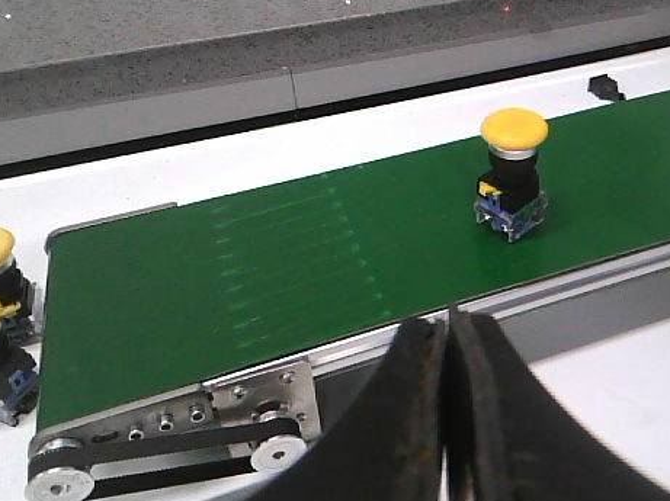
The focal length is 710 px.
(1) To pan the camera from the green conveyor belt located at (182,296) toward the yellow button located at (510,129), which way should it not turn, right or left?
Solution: left
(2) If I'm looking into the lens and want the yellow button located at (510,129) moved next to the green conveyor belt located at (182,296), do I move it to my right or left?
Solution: right
